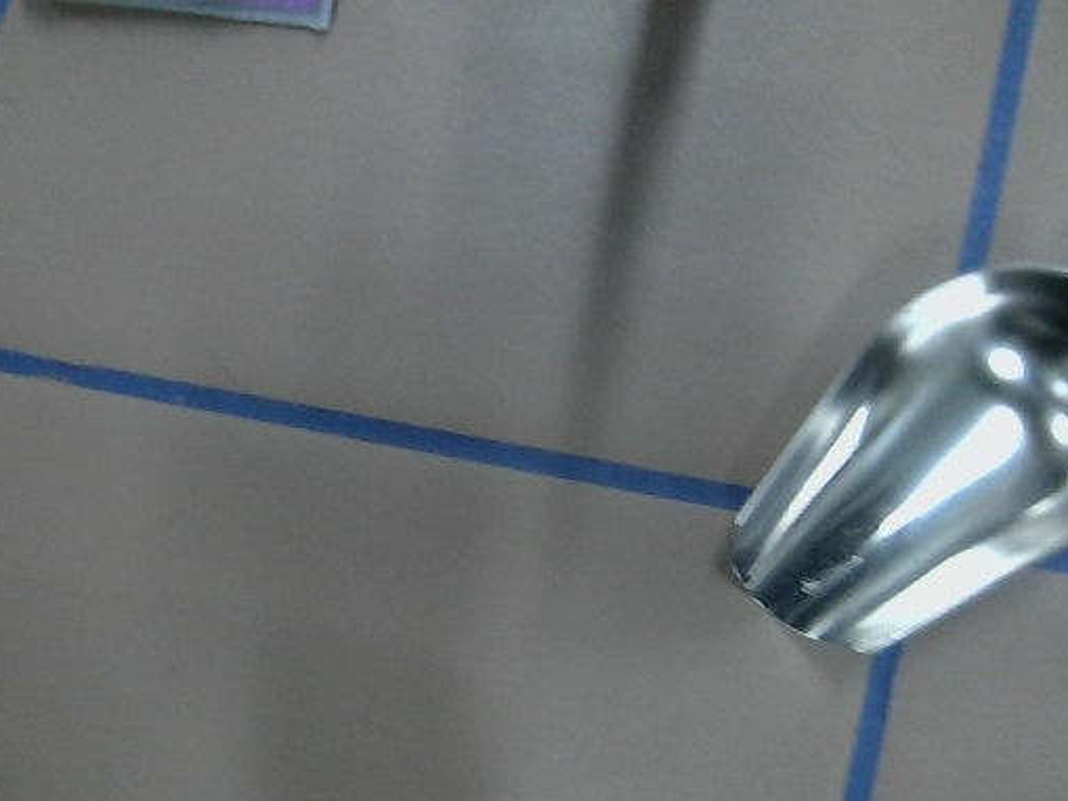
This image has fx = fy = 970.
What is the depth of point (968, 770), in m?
0.361
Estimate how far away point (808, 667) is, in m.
0.368
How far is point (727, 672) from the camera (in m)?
0.371
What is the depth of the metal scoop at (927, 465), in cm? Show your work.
Physical span ≈ 9.5 cm
Opposite edges: (864, 350), (994, 585)
Span in pixels = √((994 - 864)² + (585 - 350)²) = 269 px
Depth = focal length × physical span / span in pixels = 970 × 9.5 / 269 = 34.3 cm
